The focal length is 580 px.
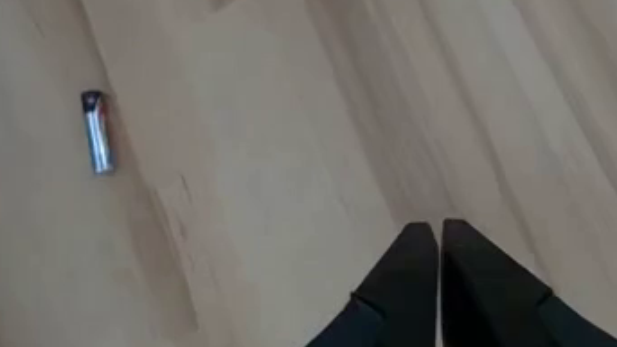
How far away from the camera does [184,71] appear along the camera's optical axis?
0.30 meters

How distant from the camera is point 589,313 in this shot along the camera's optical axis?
0.743 feet

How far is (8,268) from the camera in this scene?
13.48 inches

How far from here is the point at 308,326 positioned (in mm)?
273

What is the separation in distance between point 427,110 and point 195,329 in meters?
0.15

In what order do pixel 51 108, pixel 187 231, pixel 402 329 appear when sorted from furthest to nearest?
pixel 51 108 > pixel 187 231 > pixel 402 329

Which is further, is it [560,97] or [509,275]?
[560,97]

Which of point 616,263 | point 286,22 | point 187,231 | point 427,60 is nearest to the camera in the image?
point 616,263

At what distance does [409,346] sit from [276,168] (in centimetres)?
21.9

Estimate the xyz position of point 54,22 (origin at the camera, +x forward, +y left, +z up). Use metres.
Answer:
(0.331, 0.138, 0.083)

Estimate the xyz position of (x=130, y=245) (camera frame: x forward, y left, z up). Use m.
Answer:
(0.311, 0.090, -0.036)

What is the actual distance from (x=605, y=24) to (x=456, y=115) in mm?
70

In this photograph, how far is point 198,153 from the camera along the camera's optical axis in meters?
0.29

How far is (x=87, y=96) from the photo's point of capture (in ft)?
1.03

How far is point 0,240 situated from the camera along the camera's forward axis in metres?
0.34

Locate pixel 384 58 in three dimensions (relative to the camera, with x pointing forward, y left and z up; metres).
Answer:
(0.259, -0.034, 0.052)

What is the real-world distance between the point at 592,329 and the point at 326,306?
0.691ft

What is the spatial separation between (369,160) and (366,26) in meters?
0.06

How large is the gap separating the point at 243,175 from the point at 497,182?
119mm

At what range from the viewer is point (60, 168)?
1.080 ft

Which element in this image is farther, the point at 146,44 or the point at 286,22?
the point at 146,44

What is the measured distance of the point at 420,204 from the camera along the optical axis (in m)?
0.25
